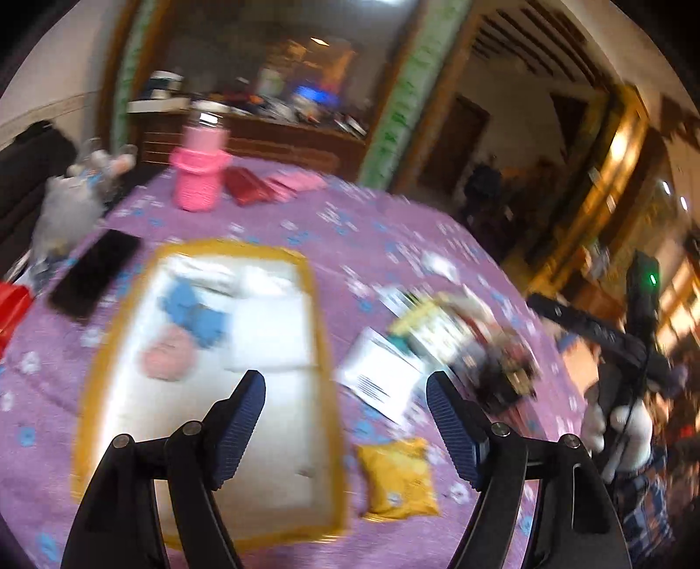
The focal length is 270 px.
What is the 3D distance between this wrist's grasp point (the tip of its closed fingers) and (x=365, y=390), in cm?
13.8

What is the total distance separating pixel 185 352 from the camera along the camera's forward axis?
0.194m

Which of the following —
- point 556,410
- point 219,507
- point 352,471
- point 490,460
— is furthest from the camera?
point 556,410

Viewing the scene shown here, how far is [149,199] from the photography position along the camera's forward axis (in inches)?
13.97

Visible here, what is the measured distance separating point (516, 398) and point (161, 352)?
374 mm

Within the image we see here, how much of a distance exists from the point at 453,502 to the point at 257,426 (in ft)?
0.633

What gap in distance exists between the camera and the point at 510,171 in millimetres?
2653

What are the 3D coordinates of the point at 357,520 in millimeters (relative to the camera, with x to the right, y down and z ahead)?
(9, 169, 157)

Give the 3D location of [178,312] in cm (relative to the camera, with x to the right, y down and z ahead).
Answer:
(-15.3, 1.0, 21.2)

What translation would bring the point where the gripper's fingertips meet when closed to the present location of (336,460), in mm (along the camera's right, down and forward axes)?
(-6, 69, 25)

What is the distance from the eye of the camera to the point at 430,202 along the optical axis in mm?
3860

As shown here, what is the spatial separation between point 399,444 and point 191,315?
220 mm

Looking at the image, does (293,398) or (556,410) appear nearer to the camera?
(293,398)

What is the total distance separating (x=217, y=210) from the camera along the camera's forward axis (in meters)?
0.411

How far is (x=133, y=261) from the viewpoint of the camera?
263 millimetres

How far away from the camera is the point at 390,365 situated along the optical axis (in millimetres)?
270

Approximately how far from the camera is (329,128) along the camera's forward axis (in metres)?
1.064

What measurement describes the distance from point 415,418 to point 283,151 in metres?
1.184

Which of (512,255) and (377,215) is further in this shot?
(512,255)

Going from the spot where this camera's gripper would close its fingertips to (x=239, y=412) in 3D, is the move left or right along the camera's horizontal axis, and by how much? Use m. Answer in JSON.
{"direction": "left", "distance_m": 0.036}

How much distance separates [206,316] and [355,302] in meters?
0.189

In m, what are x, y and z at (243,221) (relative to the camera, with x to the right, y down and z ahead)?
(-0.169, -0.133, 0.410)

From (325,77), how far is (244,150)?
1.807 ft

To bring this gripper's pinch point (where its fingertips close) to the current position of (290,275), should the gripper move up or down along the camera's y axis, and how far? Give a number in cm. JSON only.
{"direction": "up", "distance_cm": 6.5}

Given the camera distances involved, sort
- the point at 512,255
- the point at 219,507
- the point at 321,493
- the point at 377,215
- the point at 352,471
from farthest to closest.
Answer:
the point at 512,255 > the point at 377,215 > the point at 352,471 > the point at 321,493 > the point at 219,507

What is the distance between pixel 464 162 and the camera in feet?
13.435

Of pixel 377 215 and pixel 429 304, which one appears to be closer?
pixel 429 304
